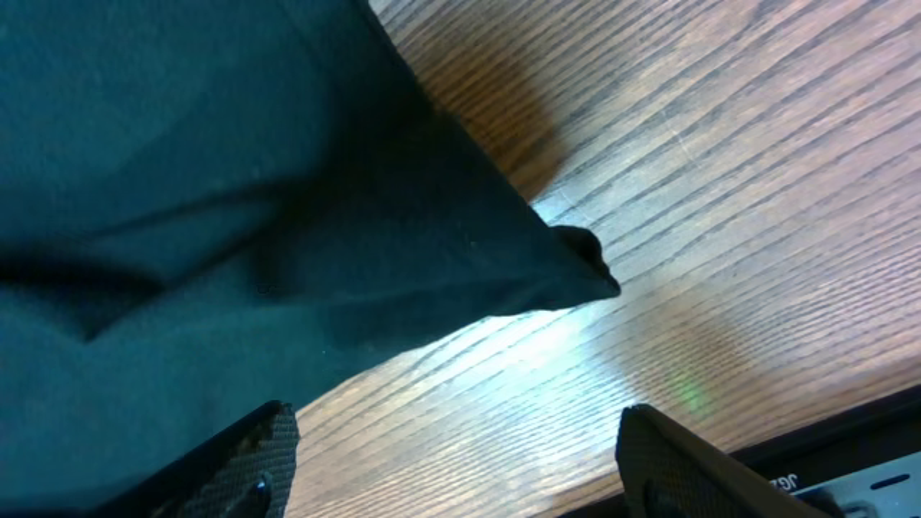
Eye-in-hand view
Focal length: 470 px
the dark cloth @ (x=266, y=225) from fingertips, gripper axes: 0.067 m to the left; 0.013 m up; 0.082 m forward
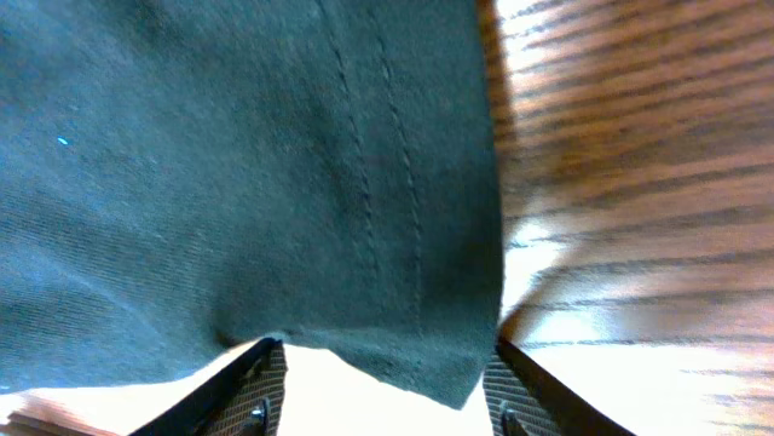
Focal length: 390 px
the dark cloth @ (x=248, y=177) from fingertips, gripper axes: 0.027 m to the left; 0.045 m up; 0.003 m forward
